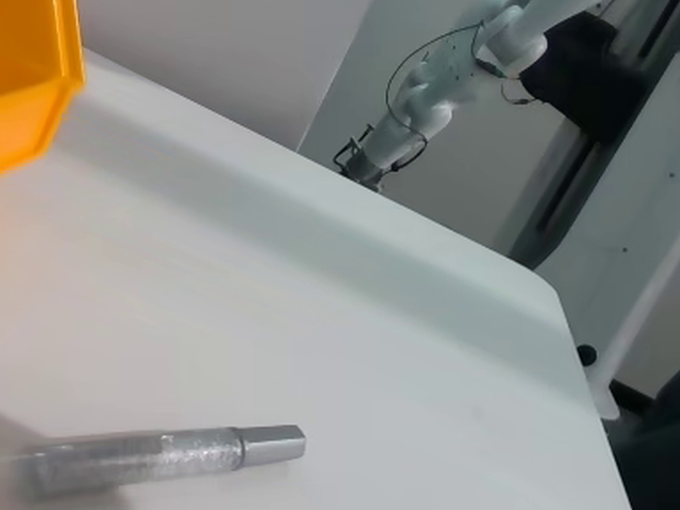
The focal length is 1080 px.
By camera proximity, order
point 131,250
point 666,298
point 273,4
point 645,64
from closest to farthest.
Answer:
point 131,250 → point 273,4 → point 645,64 → point 666,298

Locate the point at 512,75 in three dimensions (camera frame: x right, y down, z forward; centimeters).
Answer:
(29.5, -30.8, 185.5)

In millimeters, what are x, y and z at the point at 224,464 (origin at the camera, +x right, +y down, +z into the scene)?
(-39, 70, 361)

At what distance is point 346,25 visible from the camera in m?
0.788

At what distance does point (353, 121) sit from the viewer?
2.556 m

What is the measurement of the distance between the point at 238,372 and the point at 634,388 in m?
2.613

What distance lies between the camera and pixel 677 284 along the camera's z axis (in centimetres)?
279.0

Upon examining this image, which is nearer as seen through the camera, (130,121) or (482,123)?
(130,121)

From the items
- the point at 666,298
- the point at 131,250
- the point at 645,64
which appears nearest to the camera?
the point at 131,250

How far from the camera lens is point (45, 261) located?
43.0cm

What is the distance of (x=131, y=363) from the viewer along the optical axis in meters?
0.391

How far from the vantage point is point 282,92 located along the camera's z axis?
80.5 centimetres

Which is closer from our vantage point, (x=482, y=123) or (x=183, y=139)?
(x=183, y=139)

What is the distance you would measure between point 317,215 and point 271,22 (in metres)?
0.203

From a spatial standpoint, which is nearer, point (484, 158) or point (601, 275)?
point (601, 275)

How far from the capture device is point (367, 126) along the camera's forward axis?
234.0 centimetres

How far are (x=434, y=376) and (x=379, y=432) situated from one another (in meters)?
0.083

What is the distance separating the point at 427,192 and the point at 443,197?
37 mm

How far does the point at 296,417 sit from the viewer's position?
414 mm

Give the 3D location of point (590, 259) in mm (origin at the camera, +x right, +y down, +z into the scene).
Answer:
(453, 7, 1998)

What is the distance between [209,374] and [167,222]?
0.136m

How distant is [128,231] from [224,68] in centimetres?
32.7

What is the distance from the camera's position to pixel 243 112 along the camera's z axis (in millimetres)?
810
